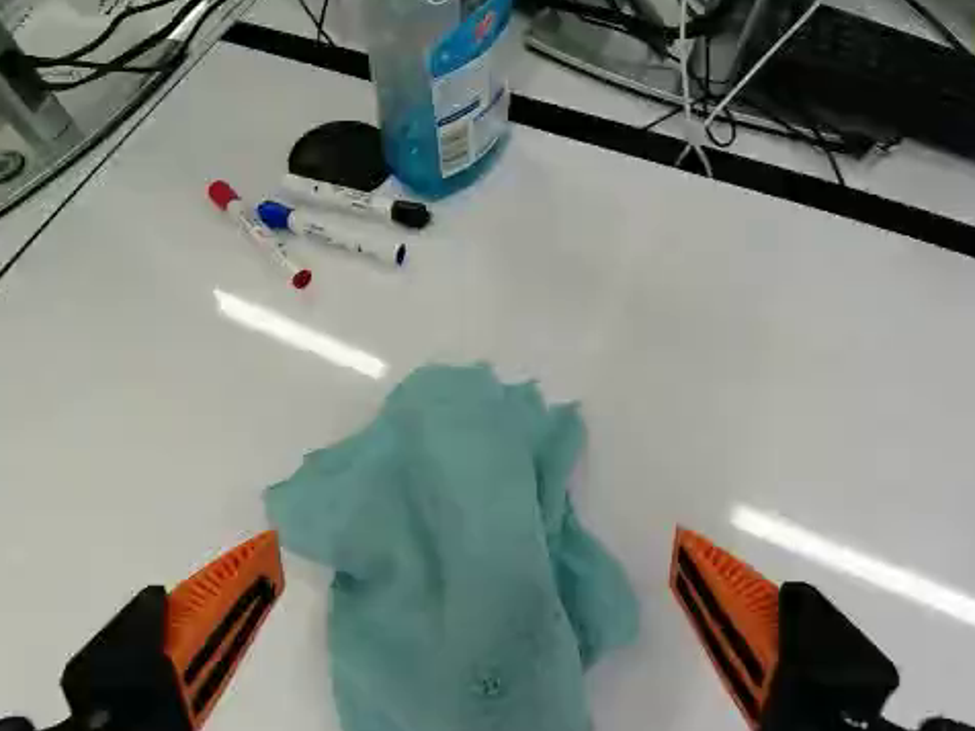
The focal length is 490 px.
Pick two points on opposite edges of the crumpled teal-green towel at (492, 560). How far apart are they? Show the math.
Physical span ≈ 14.9 cm
Edge pixels: (326, 610), (587, 532)
Span in pixels = √((587 − 326)² + (610 − 532)²) = 272 px
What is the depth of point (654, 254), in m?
0.366
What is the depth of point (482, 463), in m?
0.253
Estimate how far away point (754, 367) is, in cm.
33.1
